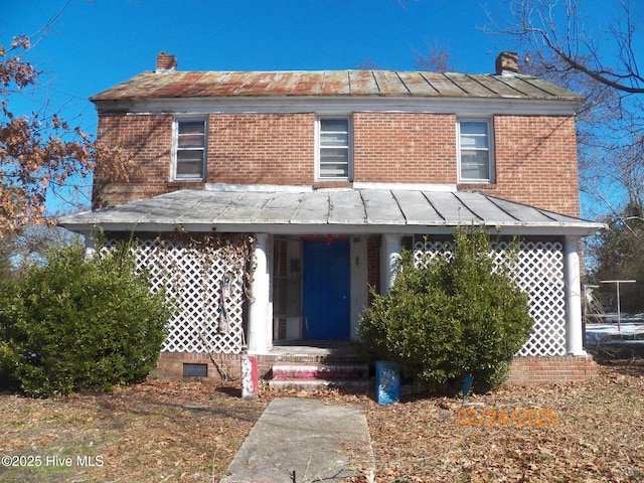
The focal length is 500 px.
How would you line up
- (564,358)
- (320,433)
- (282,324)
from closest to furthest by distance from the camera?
(320,433)
(564,358)
(282,324)

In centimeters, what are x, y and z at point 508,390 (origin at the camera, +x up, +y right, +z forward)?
(-236, 294, 783)

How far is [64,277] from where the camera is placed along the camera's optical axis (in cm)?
720

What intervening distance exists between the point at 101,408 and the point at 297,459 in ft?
10.2

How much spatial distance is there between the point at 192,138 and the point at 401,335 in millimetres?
6530

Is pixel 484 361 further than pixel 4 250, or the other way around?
pixel 4 250

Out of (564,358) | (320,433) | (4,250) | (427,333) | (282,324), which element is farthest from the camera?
(4,250)

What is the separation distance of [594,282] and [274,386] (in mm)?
27142

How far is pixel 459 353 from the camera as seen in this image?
699cm

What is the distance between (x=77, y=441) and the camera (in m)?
5.22

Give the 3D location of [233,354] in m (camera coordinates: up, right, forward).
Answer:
(-1.93, -1.50, 8.46)

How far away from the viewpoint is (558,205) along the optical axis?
33.4 ft

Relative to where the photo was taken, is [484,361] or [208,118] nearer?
[484,361]

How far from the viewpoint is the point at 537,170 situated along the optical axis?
10.3 meters

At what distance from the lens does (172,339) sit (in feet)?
28.1

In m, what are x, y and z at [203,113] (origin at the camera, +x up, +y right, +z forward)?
(2.77, -2.56, 10.74)

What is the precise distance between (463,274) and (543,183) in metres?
4.22

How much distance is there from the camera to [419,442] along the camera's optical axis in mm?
5328

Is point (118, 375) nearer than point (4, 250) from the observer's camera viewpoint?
Yes

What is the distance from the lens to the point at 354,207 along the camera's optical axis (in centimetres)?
890

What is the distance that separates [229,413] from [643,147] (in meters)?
11.0

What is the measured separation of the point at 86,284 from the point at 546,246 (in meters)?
7.39

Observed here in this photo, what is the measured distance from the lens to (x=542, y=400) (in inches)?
278
